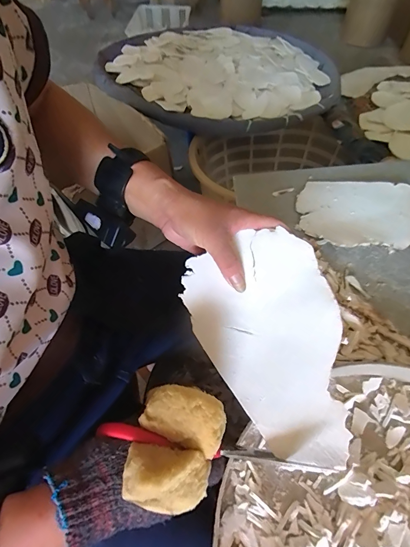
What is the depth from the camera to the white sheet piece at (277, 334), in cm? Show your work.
Edges: (237, 233), (344, 466)
Actual span across the line of sight ≈ 23.6 cm
Span in pixels = sqrt((344 - 237)^2 + (466 - 233)^2) = 256 px
Focal length ≈ 330 px
Depth = focal length * actual span / span in pixels = 330 * 23.6 / 256 = 30.4 cm
